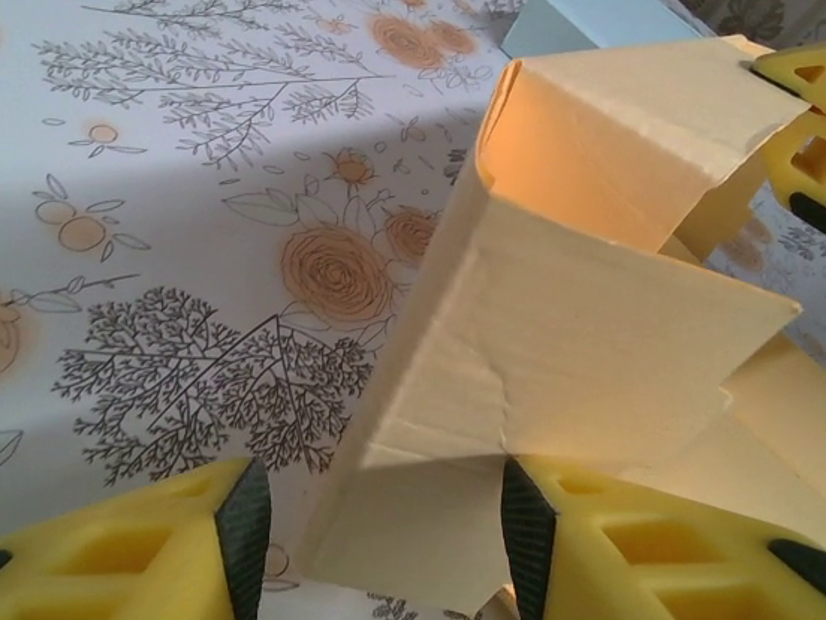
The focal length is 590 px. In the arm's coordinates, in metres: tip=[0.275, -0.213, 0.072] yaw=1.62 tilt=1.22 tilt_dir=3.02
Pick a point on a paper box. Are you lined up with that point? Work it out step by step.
Paper box: pixel (552, 336)
Spot straight below the gripper: (387, 483)
Error right in the image ≈ 0.006 m
Error up in the image ≈ 0.007 m
Image right, in the arm's axes = (cos(yaw), sin(yaw)) = (cos(1.62), sin(1.62)) = (-0.049, 0.999)
Image up, in the arm's axes = (-sin(yaw), cos(yaw)) = (-0.999, -0.049)
Move = error right × image right + error up × image up = 0.006 × (-0.049, 0.999) + 0.007 × (-0.999, -0.049) = (-0.007, 0.006) m
Goal = tip + move = (0.275, -0.213) + (-0.007, 0.006) = (0.268, -0.207) m
Length of the move = √((-0.007)² + 0.006²) = 0.009 m
Lined up (within 0.02 m)? 0.009 < 0.02, so yes
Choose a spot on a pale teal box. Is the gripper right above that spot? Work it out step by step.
Pale teal box: pixel (561, 18)
Spot straight below the gripper: (387, 483)
Error right in the image ≈ 0.118 m
Error up in the image ≈ 0.285 m
Image right, in the arm's axes = (cos(yaw), sin(yaw)) = (cos(1.62), sin(1.62)) = (-0.049, 0.999)
Image up, in the arm's axes = (-sin(yaw), cos(yaw)) = (-0.999, -0.049)
Move = error right × image right + error up × image up = 0.118 × (-0.049, 0.999) + 0.285 × (-0.999, -0.049) = (-0.290, 0.104) m
Goal = tip + move = (0.275, -0.213) + (-0.290, 0.104) = (-0.015, -0.109) m
Length of the move = √((-0.290)² + 0.104²) = 0.308 m
Lined up (within 0.02 m)? 0.308 ≥ 0.02, so no
